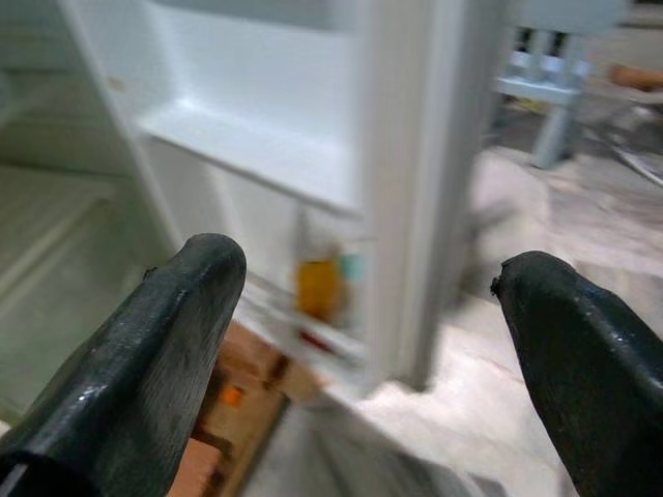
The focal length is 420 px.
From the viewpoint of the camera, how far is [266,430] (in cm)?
81.7

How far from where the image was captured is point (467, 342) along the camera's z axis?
95.4cm

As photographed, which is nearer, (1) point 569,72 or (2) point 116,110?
(2) point 116,110

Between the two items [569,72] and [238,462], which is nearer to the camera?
[238,462]

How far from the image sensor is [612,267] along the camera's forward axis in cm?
108.5

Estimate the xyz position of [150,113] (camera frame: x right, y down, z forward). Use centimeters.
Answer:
(-22.2, -16.0, 51.0)

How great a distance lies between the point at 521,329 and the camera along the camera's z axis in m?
0.099

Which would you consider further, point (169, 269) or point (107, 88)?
point (107, 88)

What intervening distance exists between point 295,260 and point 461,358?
0.534 metres

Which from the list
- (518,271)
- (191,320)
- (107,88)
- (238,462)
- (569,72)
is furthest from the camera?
(569,72)

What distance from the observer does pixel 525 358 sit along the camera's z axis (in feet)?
0.326

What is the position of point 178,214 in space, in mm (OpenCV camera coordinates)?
(-216, -41, 589)

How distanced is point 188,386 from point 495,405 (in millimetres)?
918

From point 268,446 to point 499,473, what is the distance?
1.454 feet

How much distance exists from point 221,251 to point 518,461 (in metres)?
0.890

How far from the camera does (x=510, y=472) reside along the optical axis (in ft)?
2.542

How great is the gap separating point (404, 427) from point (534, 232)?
684mm

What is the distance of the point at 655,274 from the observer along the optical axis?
1.062 meters

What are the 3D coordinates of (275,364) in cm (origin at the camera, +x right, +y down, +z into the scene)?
(-11.6, 24.7, 85.4)

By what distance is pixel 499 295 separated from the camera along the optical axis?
0.115 metres

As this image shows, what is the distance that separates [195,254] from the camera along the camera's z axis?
0.088m

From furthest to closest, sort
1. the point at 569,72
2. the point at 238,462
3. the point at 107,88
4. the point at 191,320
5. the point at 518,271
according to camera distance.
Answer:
1. the point at 569,72
2. the point at 238,462
3. the point at 107,88
4. the point at 518,271
5. the point at 191,320

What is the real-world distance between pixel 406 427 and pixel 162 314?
87.4 centimetres
